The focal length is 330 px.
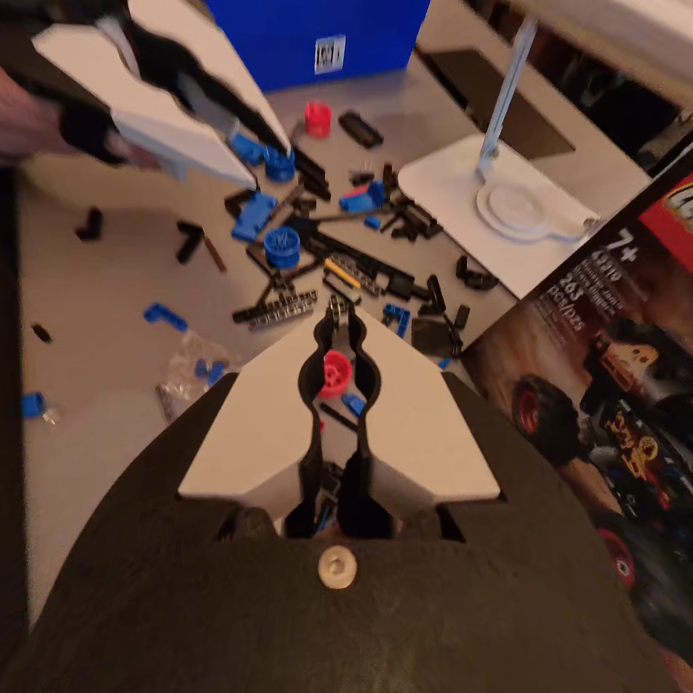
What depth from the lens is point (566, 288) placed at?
17.0 centimetres

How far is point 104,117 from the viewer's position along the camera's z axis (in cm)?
14.3

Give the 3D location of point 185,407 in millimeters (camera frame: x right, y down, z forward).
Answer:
(-114, 42, 227)

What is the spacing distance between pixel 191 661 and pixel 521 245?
38.0cm

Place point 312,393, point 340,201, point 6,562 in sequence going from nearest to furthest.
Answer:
point 312,393 → point 6,562 → point 340,201

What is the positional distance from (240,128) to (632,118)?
2100 millimetres

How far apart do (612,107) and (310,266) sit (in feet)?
7.27

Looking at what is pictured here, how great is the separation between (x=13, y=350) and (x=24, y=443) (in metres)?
0.07

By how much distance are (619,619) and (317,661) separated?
0.145ft

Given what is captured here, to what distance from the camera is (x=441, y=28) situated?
0.53 meters

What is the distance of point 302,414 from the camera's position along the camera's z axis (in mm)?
81

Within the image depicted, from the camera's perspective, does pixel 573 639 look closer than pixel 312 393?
Yes

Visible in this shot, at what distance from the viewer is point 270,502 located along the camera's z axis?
0.07 meters

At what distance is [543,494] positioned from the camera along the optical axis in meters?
0.07

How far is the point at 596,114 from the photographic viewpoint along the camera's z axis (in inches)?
67.34

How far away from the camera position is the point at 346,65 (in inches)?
16.17

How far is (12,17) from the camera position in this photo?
134 mm

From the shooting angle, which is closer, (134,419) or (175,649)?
(175,649)

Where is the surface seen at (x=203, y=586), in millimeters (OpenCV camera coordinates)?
(-21, 35, 47)

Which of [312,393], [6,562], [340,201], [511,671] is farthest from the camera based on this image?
[340,201]

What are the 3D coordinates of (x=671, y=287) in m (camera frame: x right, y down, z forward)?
(0.126, -0.023, 0.129)

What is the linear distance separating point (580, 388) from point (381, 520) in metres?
0.14

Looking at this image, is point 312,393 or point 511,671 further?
point 312,393
